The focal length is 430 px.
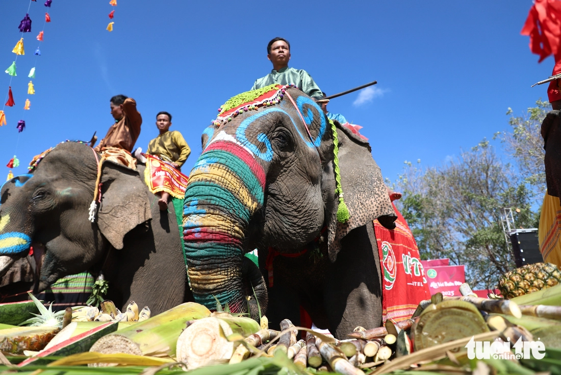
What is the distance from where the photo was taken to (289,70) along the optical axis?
13.8 feet

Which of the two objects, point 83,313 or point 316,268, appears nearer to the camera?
point 83,313

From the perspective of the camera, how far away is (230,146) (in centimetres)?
262

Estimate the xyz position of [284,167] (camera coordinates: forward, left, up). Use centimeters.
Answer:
(296, -3, 14)

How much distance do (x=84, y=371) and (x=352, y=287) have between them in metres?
2.42

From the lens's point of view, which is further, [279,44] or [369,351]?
[279,44]

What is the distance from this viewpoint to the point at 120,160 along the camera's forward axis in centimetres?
511

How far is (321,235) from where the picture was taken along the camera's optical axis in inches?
131

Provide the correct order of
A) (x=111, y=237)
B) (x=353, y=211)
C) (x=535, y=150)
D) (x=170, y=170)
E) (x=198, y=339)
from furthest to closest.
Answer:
(x=535, y=150) → (x=170, y=170) → (x=111, y=237) → (x=353, y=211) → (x=198, y=339)

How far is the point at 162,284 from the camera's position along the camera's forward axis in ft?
14.4

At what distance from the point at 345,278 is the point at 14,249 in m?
3.07

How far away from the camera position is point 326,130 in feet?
11.4

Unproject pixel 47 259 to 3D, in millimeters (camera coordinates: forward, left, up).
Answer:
(4238, 2296, -710)

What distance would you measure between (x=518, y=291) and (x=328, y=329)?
2971mm

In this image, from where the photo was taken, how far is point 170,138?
691cm

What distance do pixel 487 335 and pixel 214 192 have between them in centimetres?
165

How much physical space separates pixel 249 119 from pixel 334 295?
1.50m

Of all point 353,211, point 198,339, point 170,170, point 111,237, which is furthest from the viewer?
point 170,170

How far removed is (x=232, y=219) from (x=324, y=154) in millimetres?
1243

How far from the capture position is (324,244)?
337 centimetres

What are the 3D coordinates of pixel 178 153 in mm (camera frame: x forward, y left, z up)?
(6906, 1631, 544)

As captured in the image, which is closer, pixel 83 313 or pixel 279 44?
pixel 83 313

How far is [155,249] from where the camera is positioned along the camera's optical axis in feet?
14.8
